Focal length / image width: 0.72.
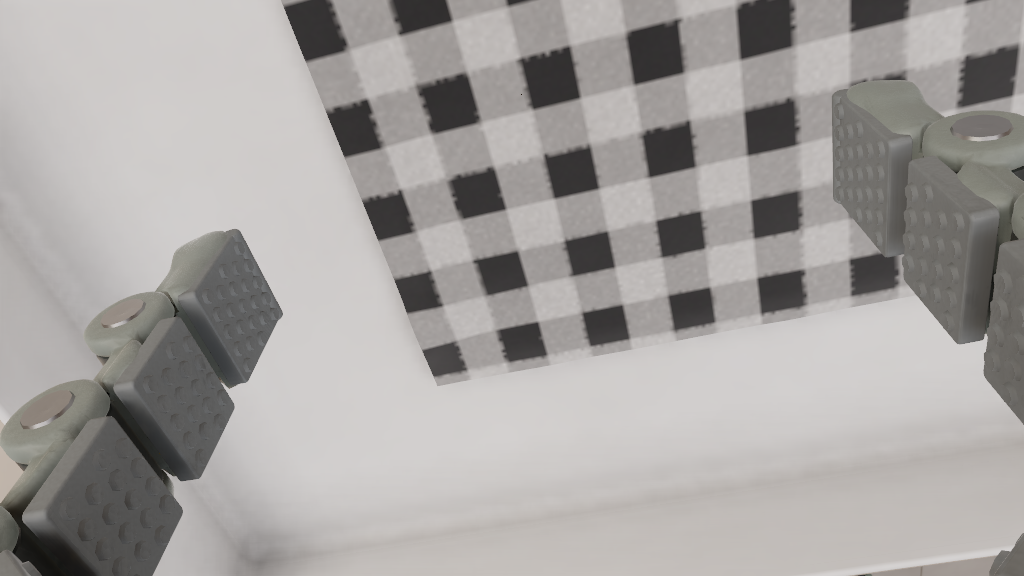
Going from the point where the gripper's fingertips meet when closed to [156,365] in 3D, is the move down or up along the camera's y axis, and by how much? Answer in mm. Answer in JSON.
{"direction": "down", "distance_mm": 28}

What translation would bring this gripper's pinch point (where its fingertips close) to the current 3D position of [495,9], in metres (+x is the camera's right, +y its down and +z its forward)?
(-0.008, -0.055, 0.038)

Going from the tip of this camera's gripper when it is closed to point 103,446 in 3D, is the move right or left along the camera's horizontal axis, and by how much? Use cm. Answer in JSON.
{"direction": "left", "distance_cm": 6.1}

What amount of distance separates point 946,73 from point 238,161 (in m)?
0.20

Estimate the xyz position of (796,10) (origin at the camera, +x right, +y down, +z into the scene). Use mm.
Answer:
(71, -70, 186)

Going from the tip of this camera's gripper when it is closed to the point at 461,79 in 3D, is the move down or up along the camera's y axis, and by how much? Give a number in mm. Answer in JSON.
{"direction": "up", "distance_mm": 40}

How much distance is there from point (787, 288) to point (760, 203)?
3.2 centimetres

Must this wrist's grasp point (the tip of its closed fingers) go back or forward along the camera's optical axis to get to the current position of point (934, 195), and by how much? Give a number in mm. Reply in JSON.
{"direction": "back", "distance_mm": 46}

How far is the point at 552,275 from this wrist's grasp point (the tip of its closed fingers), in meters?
0.08

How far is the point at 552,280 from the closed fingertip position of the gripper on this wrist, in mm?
85

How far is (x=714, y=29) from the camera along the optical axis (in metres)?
0.19

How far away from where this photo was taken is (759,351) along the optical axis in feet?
0.83

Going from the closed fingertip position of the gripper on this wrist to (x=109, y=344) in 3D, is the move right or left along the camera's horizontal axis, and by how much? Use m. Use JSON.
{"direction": "left", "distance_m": 0.071}

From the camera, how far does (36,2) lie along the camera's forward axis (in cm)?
19.1

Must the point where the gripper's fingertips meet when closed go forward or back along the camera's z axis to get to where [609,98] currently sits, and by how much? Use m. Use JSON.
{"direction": "forward", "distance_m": 0.051}

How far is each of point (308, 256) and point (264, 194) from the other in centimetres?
2.4

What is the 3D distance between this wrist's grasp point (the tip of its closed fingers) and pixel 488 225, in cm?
7.4

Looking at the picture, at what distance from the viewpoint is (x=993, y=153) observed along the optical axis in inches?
4.09

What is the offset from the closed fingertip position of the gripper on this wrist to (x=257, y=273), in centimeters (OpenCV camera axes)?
(-5.7, 1.2, 0.5)

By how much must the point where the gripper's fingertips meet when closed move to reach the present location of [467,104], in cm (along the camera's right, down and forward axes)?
(-1.6, -3.4, 5.2)
